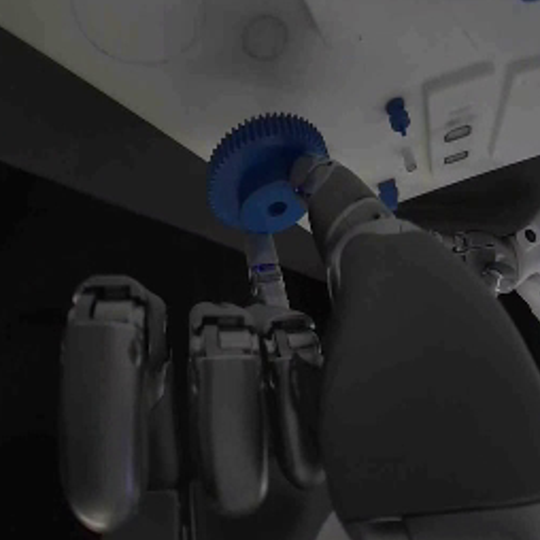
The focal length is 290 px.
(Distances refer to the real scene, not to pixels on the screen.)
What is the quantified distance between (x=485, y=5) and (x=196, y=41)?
153 millimetres

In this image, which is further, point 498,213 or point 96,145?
point 498,213

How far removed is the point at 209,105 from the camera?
165 mm

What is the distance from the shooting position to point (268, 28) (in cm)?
12.4

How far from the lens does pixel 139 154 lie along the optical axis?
0.647 ft

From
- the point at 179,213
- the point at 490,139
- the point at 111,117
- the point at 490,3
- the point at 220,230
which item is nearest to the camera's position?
the point at 490,3

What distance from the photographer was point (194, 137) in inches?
7.41

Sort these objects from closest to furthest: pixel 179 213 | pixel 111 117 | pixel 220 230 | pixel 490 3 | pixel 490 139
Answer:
pixel 490 3 → pixel 111 117 → pixel 490 139 → pixel 179 213 → pixel 220 230

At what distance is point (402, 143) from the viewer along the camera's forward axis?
216mm

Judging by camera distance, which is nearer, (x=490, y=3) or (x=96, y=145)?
(x=490, y=3)

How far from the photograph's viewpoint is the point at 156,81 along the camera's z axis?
0.467 feet

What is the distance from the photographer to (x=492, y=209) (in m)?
0.38

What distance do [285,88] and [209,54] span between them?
0.05 metres

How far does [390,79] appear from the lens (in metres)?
0.15

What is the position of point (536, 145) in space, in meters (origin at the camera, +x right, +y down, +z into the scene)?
(0.277, -0.112, 0.203)

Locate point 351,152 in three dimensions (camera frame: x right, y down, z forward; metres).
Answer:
(0.066, -0.079, 0.223)

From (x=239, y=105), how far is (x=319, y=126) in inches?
2.37

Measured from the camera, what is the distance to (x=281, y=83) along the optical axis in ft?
0.51

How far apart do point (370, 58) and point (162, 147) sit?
5.80 inches

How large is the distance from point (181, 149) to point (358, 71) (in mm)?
130

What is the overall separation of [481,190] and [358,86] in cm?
27.4

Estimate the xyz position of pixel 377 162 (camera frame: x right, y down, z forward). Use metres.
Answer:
(0.096, -0.080, 0.241)

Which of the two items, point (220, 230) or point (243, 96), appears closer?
point (243, 96)
